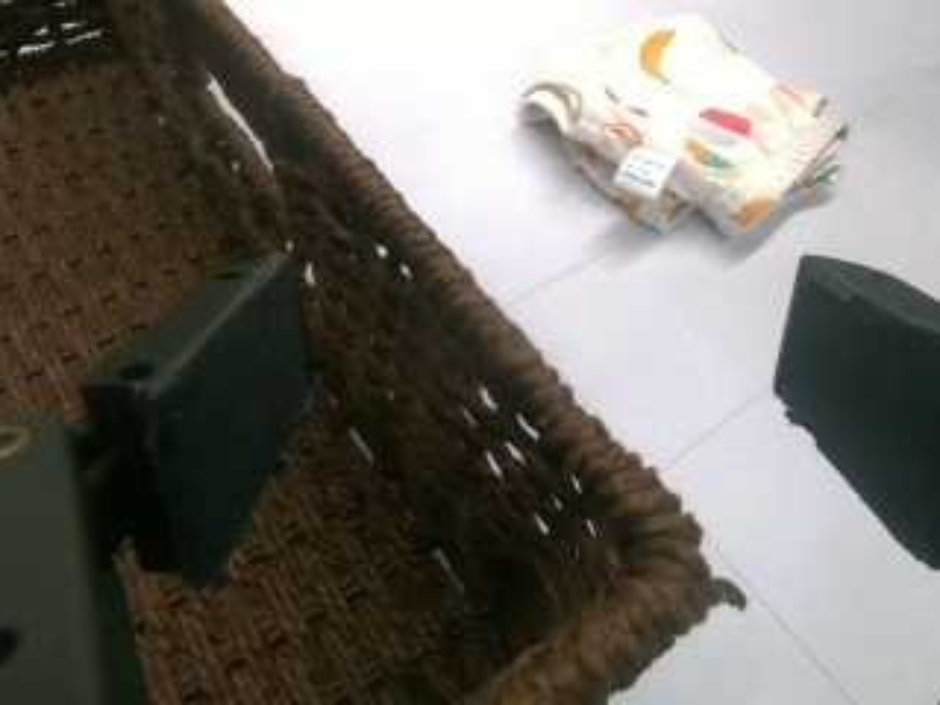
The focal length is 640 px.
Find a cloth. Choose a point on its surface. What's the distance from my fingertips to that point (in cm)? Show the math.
Where the fingertips would meet: at (527, 325), depth ≈ 10.8 cm
Cloth: at (653, 86), depth ≈ 35.6 cm
Ahead = object depth − fingertip depth = 35.6 − 10.8 = 24.8 cm
Right of the fingertips ≈ 8.2 cm
Down from the fingertips ≈ -14.5 cm
Total distance = √(ahead² + right² + down²) = √(24.8² + 8.2² + (-14.5)²) = 29.9 cm
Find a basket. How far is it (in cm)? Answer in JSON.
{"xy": [465, 565], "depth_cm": 18.8}
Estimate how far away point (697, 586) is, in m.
0.09
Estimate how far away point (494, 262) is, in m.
0.28
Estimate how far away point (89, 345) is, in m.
0.23
